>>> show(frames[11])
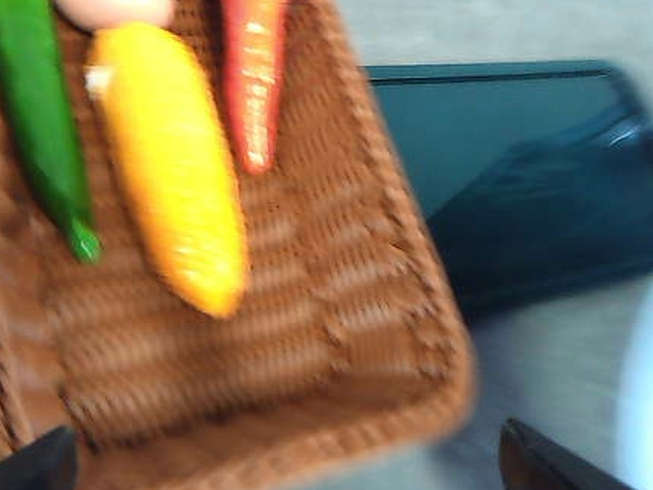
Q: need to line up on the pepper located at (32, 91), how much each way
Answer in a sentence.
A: Jog 11.3 cm to the left and 3.9 cm up.
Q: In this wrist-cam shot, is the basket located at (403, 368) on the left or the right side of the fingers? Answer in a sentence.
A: That's right.
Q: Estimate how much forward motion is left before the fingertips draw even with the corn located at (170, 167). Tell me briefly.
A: 18.9 cm from the fingertips.
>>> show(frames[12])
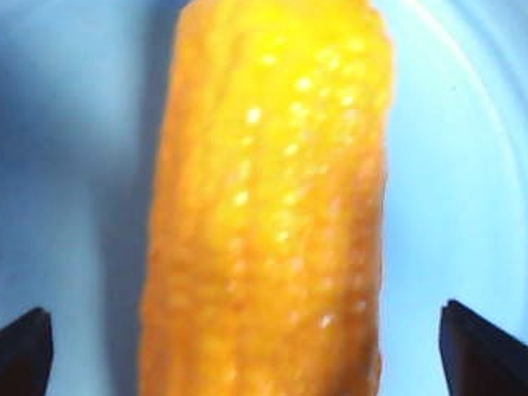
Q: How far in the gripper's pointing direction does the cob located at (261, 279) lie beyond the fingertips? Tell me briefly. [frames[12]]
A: Approx. 2.8 cm.
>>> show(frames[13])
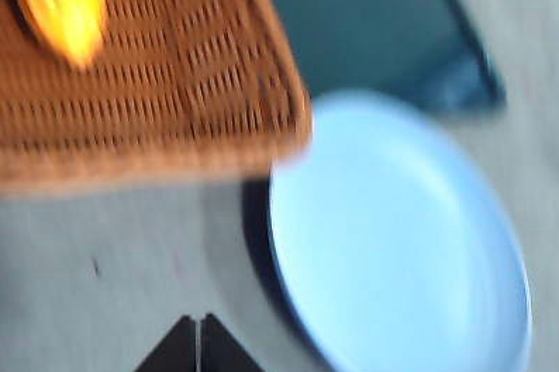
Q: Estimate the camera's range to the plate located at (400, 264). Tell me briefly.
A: 40.8 cm, roughly.
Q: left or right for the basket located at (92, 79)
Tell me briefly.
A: left
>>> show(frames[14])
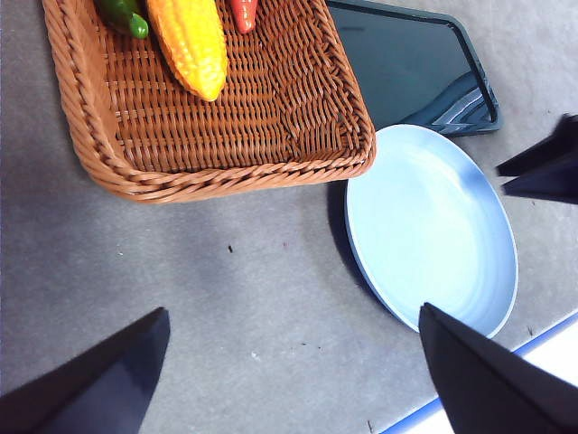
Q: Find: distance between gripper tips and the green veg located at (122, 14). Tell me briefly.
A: Estimated at 23.3 cm.
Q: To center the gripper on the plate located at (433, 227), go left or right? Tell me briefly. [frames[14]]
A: Right.
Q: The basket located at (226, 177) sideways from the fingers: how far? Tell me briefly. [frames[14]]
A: 4.0 cm to the left.
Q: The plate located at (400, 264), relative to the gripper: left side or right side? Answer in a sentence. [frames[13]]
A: Pretty sure it's right.
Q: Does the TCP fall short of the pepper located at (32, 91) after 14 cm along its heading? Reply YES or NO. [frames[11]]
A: YES
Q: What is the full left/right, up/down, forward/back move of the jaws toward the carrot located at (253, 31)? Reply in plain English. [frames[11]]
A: Estimate: 1.9 cm to the left, 6.3 cm up and 26.3 cm forward.
